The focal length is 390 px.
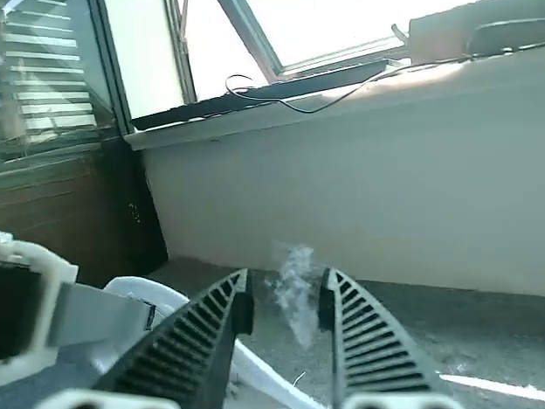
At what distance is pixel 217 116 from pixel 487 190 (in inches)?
14.55

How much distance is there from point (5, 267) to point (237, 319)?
0.098 meters

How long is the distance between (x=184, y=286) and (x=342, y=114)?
1.318 feet

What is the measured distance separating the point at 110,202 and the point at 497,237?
64.2cm

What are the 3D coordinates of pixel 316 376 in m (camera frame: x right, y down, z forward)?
(0.044, 0.170, 0.389)

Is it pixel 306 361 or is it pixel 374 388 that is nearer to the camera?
pixel 374 388

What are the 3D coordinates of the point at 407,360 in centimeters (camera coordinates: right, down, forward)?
(3.0, 3.4, 8.6)

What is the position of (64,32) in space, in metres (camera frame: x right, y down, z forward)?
(-0.364, -0.300, 0.700)

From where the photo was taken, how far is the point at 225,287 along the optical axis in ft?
0.387

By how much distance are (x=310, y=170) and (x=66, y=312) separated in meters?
0.424

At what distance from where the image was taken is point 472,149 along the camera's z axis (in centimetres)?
42.3

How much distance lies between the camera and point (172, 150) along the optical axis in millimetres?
715

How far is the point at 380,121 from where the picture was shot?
472 millimetres

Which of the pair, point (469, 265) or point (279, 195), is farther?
point (279, 195)

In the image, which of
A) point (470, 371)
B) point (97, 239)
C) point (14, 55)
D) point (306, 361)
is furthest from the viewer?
point (97, 239)

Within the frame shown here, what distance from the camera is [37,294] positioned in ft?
0.518

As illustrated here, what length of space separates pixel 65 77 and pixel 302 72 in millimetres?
541

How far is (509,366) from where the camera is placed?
0.342 m

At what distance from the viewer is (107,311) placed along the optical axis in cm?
18.3

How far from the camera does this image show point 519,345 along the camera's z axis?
364 mm

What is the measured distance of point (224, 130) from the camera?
1.937 ft

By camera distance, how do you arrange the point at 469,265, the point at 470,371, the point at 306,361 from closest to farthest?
the point at 470,371, the point at 306,361, the point at 469,265
